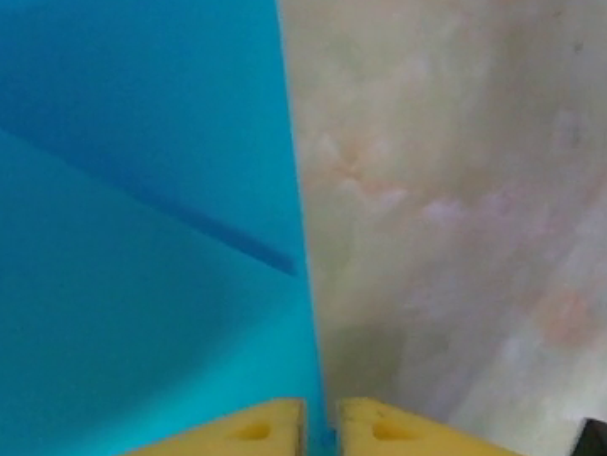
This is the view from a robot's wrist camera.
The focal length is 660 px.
What is the distance between the camera and pixel (570,151)?
Answer:
About 0.198 meters from the camera.
Camera-wise, pixel (24,193) or pixel (208,389), which is closer?
Answer:
Looks like pixel (24,193).
Between pixel (395,429) and pixel (437,271), what's closest to the camera?
Answer:
Pixel (395,429) is closest.
How far is pixel (226,65) from me, looking through this camera?
Answer:
Around 0.100 meters.
Let me check the distance from pixel (437,271) to pixel (208,389).
Answer:
approx 0.072 meters
What is the depth value of pixel (107,184)?
Answer:
0.091 meters from the camera.
